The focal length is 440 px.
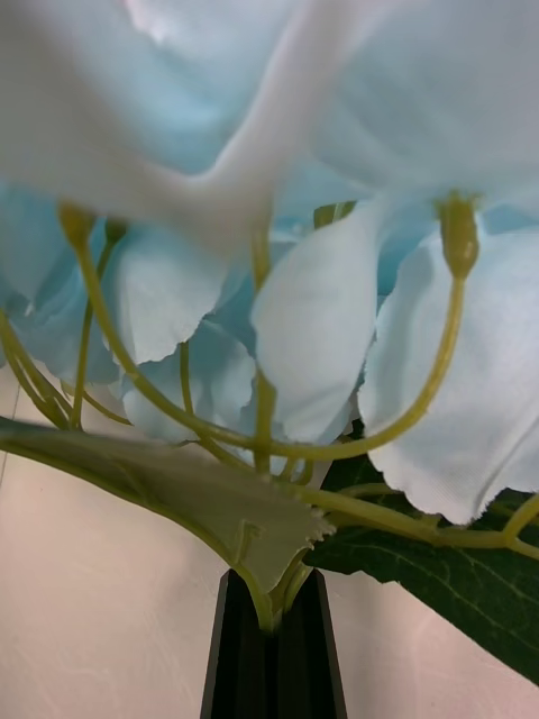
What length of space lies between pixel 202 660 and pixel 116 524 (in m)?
0.042

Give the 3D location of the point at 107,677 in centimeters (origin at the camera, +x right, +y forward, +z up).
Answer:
(-4.2, 11.7, -8.5)

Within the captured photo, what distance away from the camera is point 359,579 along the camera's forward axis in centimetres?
11.1

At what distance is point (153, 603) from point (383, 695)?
0.207 ft

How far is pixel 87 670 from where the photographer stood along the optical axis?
4.64 inches

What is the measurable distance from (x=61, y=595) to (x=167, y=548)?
0.033 metres

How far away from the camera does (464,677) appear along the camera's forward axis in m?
0.108

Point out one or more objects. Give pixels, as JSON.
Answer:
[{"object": "petals", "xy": [313, 337]}]

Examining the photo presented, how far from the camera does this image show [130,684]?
0.117 metres

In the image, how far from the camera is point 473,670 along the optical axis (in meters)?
0.108

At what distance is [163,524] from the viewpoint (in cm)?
11.6

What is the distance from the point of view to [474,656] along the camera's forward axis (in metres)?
0.108

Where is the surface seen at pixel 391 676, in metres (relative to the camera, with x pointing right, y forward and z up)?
(0.032, 0.110, -0.080)

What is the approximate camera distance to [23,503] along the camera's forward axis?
120 millimetres

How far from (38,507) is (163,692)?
5.9 centimetres
